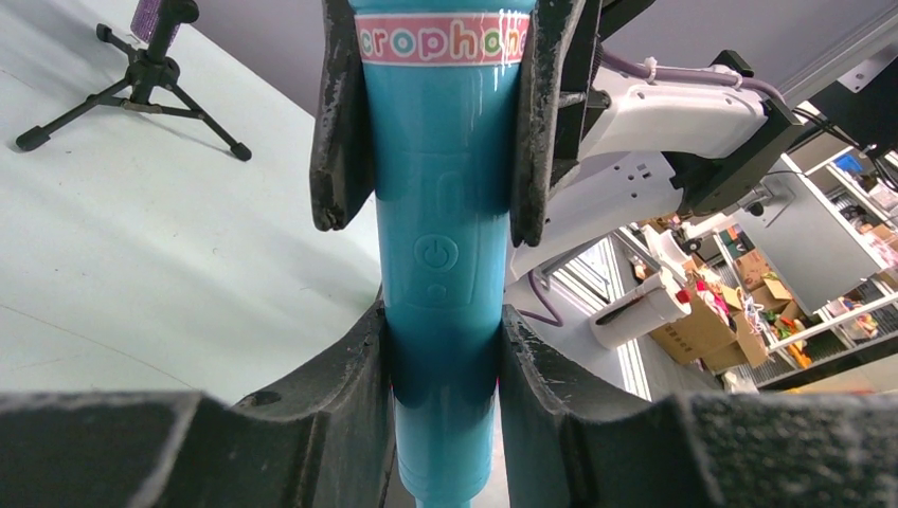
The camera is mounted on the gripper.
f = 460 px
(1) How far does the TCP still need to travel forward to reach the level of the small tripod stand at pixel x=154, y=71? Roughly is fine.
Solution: About 32 centimetres.
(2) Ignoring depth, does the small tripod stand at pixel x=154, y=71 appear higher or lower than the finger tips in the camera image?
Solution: The small tripod stand at pixel x=154, y=71 is higher in the camera image.
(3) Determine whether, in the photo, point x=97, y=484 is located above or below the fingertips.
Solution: Point x=97, y=484 appears below the fingertips in the photo.
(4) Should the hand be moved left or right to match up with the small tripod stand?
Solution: For the small tripod stand, it's left.
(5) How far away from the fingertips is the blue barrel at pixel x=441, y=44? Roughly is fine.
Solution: 9 centimetres away.
